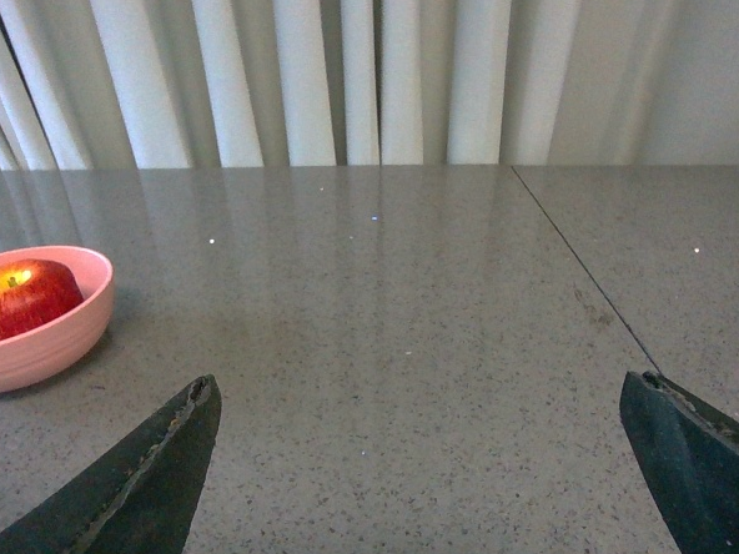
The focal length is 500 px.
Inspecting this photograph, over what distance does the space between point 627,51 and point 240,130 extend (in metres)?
0.55

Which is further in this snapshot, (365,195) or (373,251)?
(365,195)

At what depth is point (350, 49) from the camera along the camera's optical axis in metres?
0.65

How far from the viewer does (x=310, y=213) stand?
1.871ft

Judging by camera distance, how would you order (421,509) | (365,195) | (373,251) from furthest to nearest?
(365,195)
(373,251)
(421,509)

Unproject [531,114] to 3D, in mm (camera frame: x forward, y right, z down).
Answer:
(698, 228, -230)

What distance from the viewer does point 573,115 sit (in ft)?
2.33

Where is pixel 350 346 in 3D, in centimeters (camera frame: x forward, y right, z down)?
(36.3, -1.4, 5.1)

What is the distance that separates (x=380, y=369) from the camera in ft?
1.11

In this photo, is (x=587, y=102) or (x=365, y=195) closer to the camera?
(x=365, y=195)

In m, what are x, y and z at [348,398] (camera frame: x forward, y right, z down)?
(0.317, -0.013, 0.077)

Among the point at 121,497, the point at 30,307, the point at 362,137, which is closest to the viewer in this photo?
the point at 121,497

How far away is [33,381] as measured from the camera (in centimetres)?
31.1

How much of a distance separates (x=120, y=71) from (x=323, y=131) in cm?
28.4

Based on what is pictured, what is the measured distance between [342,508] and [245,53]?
614 mm

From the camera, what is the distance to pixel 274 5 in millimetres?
631

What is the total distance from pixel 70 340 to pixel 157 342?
0.07m

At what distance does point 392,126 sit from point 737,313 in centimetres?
46.8

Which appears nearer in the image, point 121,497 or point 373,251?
point 121,497

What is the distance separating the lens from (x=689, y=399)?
87 millimetres

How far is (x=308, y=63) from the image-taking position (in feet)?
2.15

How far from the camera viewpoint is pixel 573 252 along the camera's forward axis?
1.591 feet

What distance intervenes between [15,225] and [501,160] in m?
0.65
